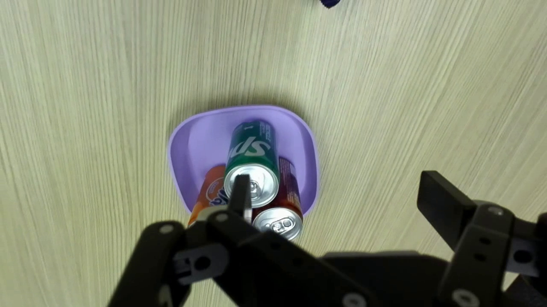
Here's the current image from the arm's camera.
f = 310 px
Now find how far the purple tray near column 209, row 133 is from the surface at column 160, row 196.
12.9 cm.
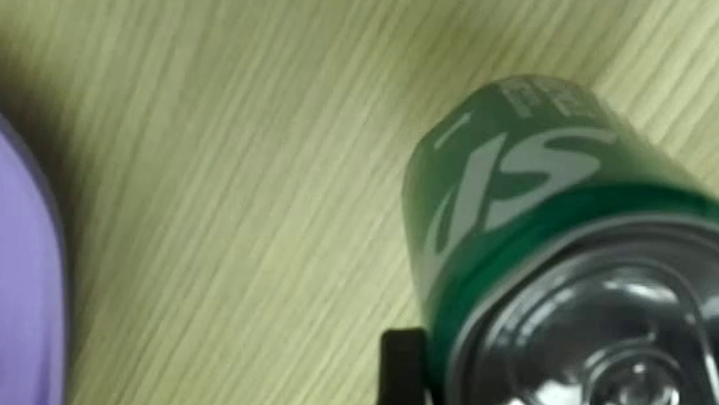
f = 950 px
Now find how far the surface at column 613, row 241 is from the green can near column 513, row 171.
3.1 cm.
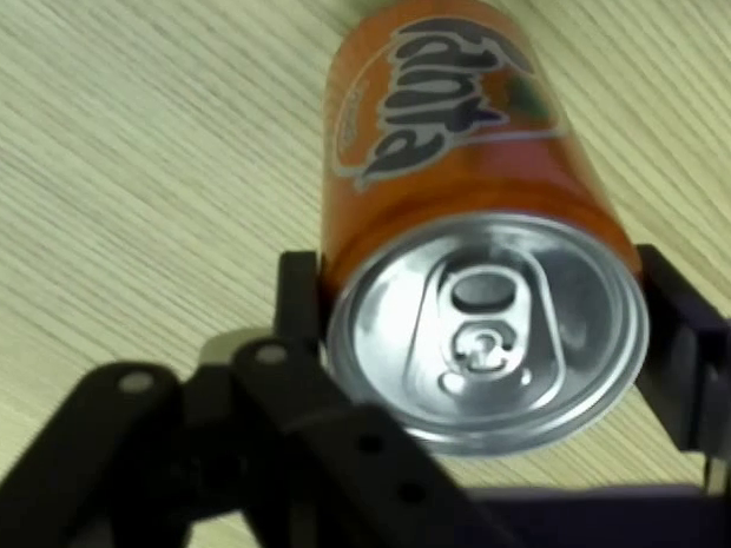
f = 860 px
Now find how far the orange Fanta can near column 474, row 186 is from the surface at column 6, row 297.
20.9 cm.
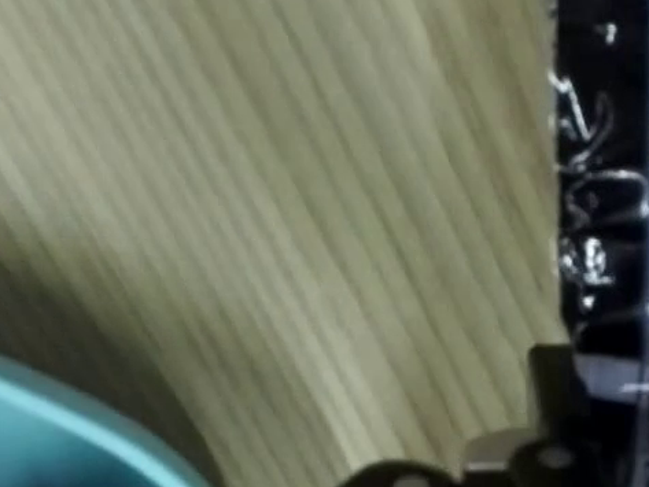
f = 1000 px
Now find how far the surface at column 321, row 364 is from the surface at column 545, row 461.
9.6 cm.
